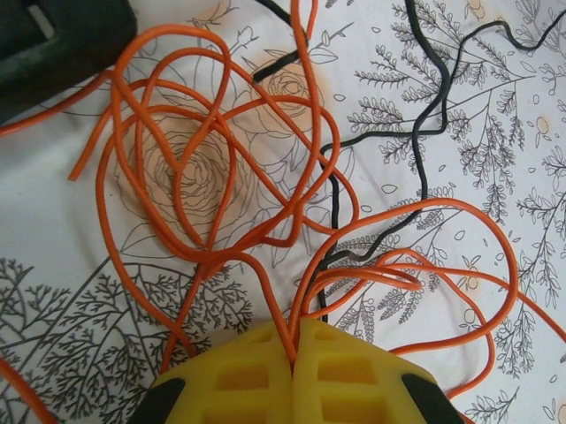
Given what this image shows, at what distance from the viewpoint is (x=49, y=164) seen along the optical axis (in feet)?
0.27

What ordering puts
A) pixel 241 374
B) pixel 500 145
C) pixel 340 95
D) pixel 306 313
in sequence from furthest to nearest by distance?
pixel 500 145 → pixel 340 95 → pixel 306 313 → pixel 241 374

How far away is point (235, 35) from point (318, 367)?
0.325 ft

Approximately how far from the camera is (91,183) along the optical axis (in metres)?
0.09

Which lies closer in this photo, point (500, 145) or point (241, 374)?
point (241, 374)

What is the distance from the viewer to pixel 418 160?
0.13 m

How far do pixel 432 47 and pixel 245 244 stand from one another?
0.12m

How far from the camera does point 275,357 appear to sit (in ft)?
0.23

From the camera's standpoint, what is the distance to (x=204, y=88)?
10.2 centimetres

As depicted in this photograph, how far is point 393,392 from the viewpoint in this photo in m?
0.06

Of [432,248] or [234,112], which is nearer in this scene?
[234,112]

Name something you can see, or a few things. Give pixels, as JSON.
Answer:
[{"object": "thin black cable", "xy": [424, 115]}, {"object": "orange cables", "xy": [203, 159]}]

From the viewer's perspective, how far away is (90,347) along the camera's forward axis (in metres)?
0.08

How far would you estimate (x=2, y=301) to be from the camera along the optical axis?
7.5cm

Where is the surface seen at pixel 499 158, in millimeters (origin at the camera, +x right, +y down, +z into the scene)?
(95, -24, 152)

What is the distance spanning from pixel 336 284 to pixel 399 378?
0.05 metres

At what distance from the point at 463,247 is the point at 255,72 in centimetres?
10.1

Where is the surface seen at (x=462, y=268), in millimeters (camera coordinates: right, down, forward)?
(68, 22, 131)
